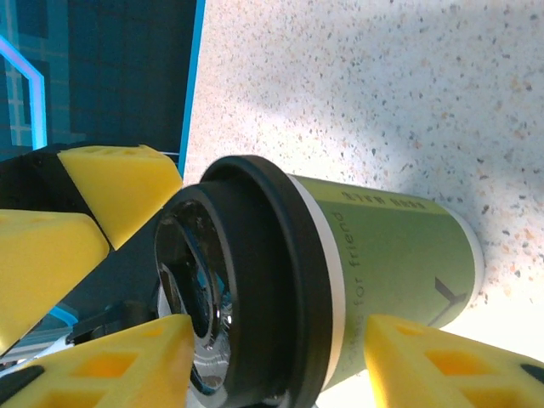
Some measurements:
Give me the range from the camera to the surface at (x=195, y=118). Report lengths in centimetres. A rough figure will do. Reply in plain English.
Answer: About 50 centimeters from the camera.
Depth of the surface at (x=472, y=183) from the viewer? Report lengths in centimetres. A rough figure will do. Reply in plain English.
Answer: The surface at (x=472, y=183) sits about 15 centimeters away.
What depth would a depth sensor at the camera report for the surface at (x=416, y=67)? Report lengths in centimetres. A rough figure will do. Reply in plain English.
Answer: Somewhere near 18 centimeters.
How far is the surface at (x=195, y=118) away from the surface at (x=307, y=255)? Report lengths in centimetres. A rough figure will do. Reply in plain English.
Answer: I'd say 45 centimeters.
What's the z-distance of the surface at (x=274, y=308) from the camera? Report lengths in centimetres. A rough figure will do. Reply in plain English.
Answer: Roughly 8 centimeters from the viewpoint.
is the surface at (x=282, y=304) further away than 3.9 centimeters from cam
True or false?
Answer: True
From where the camera stands, is the surface at (x=229, y=150) or the surface at (x=307, y=255) closer? Reply in plain English.
Answer: Going with the surface at (x=307, y=255).
Tell me how far it is between the surface at (x=274, y=308) and the surface at (x=416, y=67). Report lengths in centimetres. A rough figure will do. Reply in plain English.
Answer: It comes to 16 centimeters.
